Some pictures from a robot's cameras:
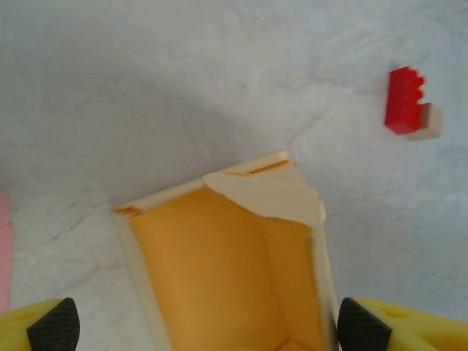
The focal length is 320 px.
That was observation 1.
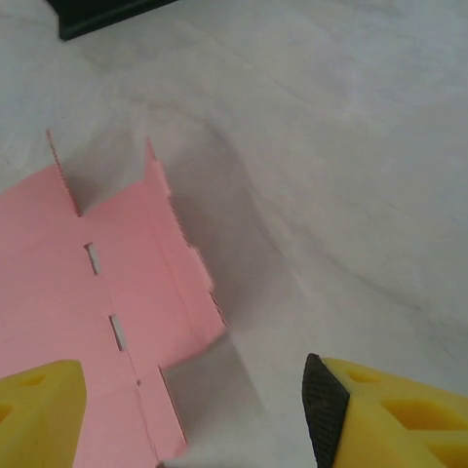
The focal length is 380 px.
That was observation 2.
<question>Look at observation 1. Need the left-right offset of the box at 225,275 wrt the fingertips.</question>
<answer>right 13 millimetres</answer>
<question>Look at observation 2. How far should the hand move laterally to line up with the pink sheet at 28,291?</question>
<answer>left 99 millimetres</answer>
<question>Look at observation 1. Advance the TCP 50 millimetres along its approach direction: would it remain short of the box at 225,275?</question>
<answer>yes</answer>
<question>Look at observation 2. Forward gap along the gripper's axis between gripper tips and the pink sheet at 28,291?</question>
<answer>123 millimetres</answer>
